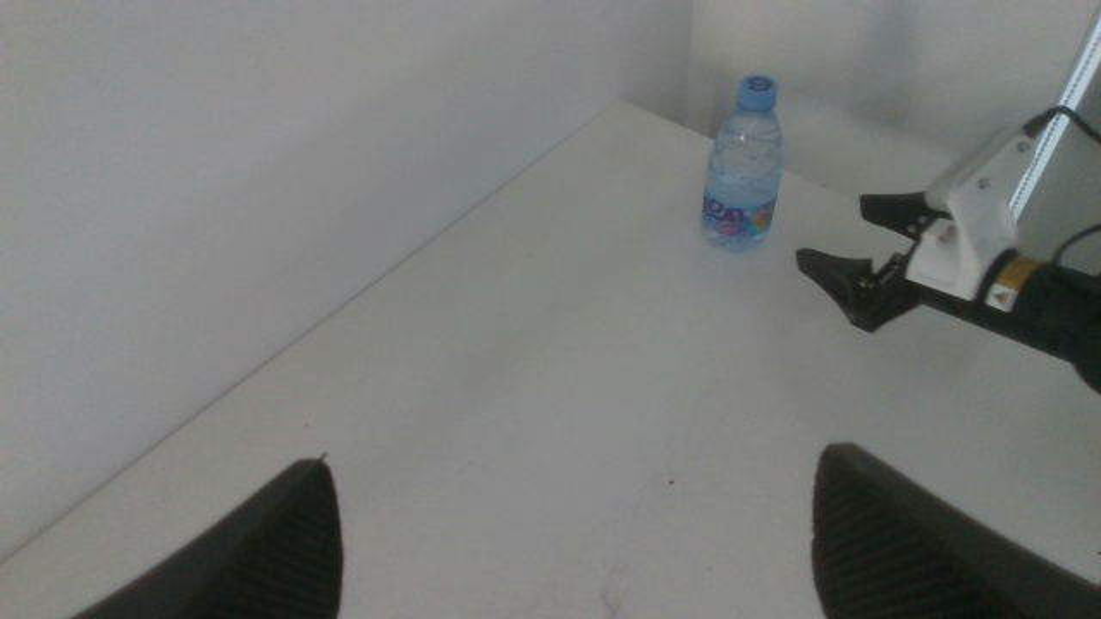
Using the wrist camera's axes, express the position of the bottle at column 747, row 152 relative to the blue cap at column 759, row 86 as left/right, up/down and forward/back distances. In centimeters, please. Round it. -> left by 0, down by 5 and forward by 3
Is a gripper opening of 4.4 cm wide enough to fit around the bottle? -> no
